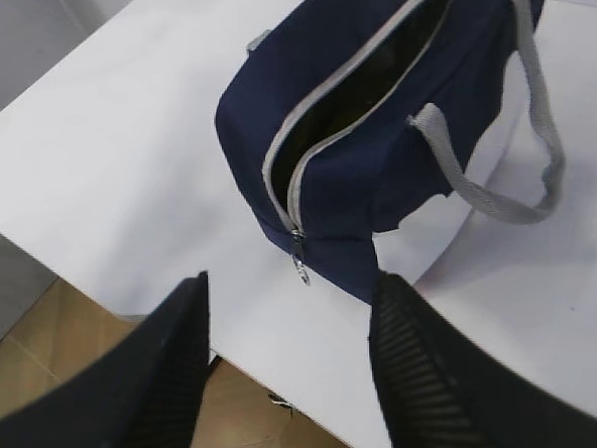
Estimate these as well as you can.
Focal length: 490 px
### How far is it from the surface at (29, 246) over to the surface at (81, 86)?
28.2 centimetres

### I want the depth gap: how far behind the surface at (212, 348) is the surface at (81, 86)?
27.8 centimetres

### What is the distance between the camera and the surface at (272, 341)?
43.8 centimetres

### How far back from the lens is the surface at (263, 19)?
73.5 centimetres

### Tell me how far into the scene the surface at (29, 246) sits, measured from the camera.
56.2 centimetres

